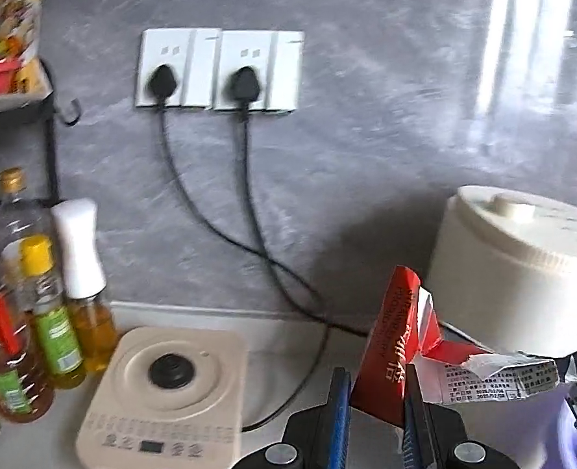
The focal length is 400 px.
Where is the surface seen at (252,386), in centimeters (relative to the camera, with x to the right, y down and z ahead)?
(-4.8, 17.9, 45.5)

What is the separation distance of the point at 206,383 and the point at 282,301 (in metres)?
0.147

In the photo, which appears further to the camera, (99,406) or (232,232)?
(232,232)

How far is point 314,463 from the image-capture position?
0.075m

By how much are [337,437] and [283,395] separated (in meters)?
0.385

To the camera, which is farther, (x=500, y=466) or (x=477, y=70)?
(x=477, y=70)

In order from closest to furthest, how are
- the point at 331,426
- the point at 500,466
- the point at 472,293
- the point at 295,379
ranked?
the point at 500,466 → the point at 331,426 → the point at 472,293 → the point at 295,379

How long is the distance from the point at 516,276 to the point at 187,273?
37.8 cm

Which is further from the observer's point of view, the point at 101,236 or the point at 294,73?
the point at 101,236

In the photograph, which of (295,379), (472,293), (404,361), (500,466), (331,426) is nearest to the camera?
(500,466)

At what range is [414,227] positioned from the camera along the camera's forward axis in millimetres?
466

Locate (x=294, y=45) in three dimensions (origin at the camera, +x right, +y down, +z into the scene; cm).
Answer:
(-0.2, -19.5, 38.2)

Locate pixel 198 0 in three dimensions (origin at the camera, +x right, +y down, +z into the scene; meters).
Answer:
(-0.108, -0.249, 0.369)

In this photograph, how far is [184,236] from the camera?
18.64 inches

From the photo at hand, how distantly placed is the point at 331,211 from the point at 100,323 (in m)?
0.314

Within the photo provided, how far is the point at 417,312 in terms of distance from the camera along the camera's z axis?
0.392ft

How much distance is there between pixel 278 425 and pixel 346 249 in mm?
221

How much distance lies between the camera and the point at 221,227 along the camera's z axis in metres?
0.469

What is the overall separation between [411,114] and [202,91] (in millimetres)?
228

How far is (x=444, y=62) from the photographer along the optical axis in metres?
0.389

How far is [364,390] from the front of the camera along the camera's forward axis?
0.352 feet

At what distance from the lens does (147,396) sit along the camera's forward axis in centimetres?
39.2

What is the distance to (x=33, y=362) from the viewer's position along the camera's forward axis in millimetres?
367
